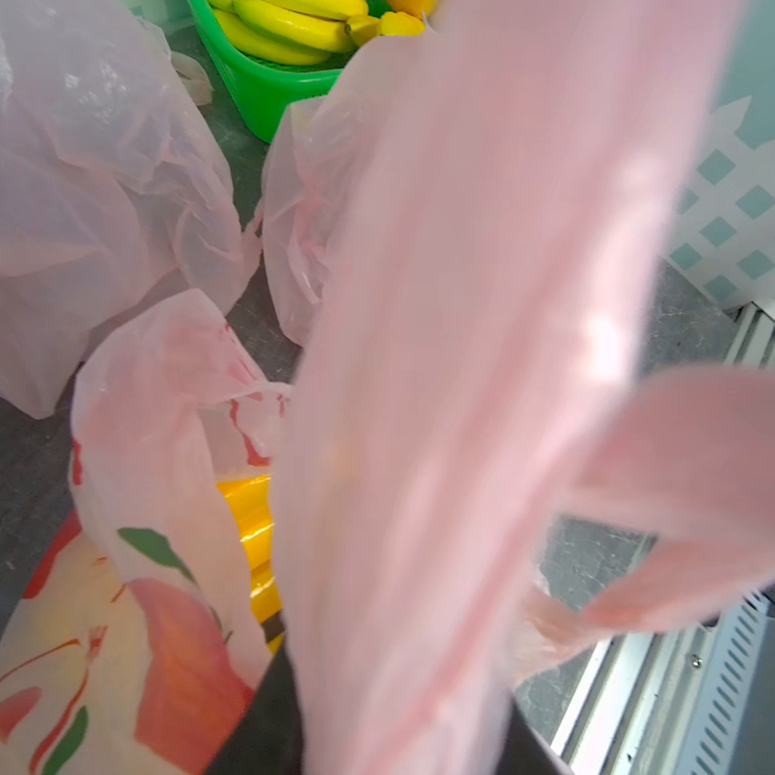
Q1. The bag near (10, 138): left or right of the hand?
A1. Left

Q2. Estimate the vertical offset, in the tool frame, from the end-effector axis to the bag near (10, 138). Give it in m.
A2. Up by 0.086 meters

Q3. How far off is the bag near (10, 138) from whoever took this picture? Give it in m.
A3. 0.203 meters

